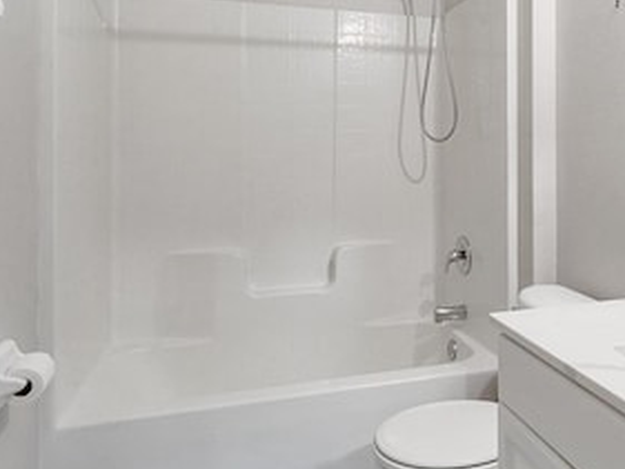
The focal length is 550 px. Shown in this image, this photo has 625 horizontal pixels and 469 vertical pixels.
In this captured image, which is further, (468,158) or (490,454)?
(468,158)

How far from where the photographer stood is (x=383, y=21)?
2.51 m

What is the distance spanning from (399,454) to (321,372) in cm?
117

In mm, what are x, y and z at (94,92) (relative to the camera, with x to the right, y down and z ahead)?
(-747, -536, 2208)

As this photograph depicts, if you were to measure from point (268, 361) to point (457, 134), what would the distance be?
1270 mm

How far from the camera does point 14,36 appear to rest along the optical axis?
1512mm

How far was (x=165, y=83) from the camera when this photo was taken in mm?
2493

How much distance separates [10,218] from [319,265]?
1338mm

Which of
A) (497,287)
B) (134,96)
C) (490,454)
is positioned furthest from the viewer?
(134,96)

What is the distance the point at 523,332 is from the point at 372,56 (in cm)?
188

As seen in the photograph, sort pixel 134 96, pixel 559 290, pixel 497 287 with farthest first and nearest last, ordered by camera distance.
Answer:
pixel 134 96 → pixel 497 287 → pixel 559 290

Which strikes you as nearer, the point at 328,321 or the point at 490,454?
the point at 490,454

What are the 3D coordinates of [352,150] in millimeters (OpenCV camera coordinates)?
(207, -401, 2580)

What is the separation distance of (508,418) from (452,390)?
84 centimetres

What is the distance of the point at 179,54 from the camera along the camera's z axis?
2477 mm

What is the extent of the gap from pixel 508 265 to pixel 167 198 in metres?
1.46

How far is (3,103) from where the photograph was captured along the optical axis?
57.7 inches

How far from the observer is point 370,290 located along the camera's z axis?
103 inches

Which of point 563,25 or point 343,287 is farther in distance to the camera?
point 343,287

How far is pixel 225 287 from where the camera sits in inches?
101

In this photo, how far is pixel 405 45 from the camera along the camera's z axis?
253cm

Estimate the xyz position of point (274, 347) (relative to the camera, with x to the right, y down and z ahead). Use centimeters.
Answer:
(-12, 46, 257)

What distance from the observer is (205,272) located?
257 centimetres
